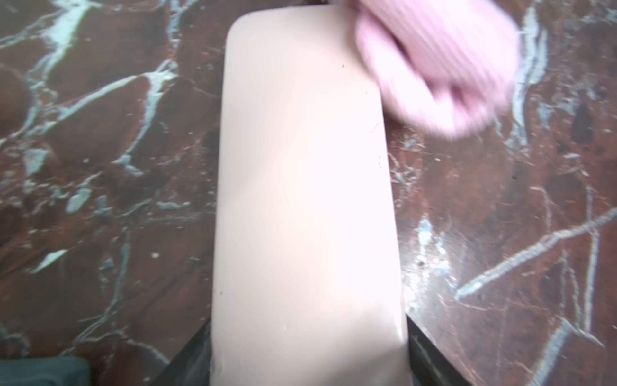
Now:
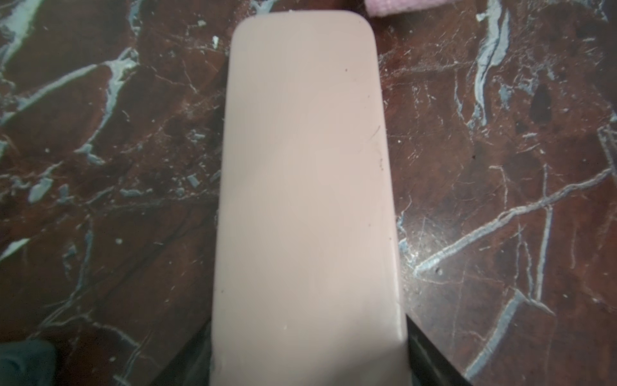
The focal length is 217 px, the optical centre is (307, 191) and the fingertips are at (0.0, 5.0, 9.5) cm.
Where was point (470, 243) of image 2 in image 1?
[513, 268]
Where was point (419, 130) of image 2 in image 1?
[458, 148]
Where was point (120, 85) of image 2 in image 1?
[159, 97]
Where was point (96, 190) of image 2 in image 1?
[134, 202]
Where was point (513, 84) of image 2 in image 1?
[553, 103]
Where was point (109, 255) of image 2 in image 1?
[144, 269]
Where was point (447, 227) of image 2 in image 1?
[488, 250]
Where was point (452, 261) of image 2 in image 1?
[495, 286]
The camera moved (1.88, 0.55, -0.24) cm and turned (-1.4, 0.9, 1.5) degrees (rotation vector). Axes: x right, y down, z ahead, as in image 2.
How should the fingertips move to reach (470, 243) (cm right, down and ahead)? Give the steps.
In image 1: (513, 268)
Lens distortion: small
With the camera's turn undone = (513, 268) rotated by (1.4, -0.9, -1.5) degrees = (507, 256)
Disparity in x = 507 - 470 = 37 px
Pixels from centre = 507 - 307 = 200 px
Depth = (focal length * move right - pixels from centre * move ahead) / disparity = (217 * 1.88 - 200 * (-0.24)) / 37 = (407.96 - (-48)) / 37 = 455.96 / 37 = 12.3 cm
Right of the camera ≈ 9.2 cm
Down from the camera ≈ 2.8 cm
From the fingertips = (right, down, depth) - fingertips = (9.2, 2.8, 12.3) - (0.0, 5.0, 9.5) = (9.2, -2.2, 2.8) cm
Between the fingers? no
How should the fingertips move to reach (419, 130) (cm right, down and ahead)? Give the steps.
In image 1: (458, 148)
Lens distortion: small
With the camera's turn undone = (458, 148) rotated by (1.4, -0.9, -1.5) degrees = (453, 139)
Disparity in x = 453 - 419 = 34 px
Pixels from centre = 453 - 307 = 146 px
Depth = (focal length * move right - pixels from centre * move ahead) / disparity = (217 * 1.88 - 146 * (-0.24)) / 34 = (407.96 - (-35.04)) / 34 = 443 / 34 = 13.0 cm
Right of the camera ≈ 6.7 cm
Down from the camera ≈ -3.5 cm
From the fingertips = (right, down, depth) - fingertips = (6.7, -3.5, 13.0) - (0.0, 5.0, 9.5) = (6.7, -8.5, 3.5) cm
Between the fingers? no
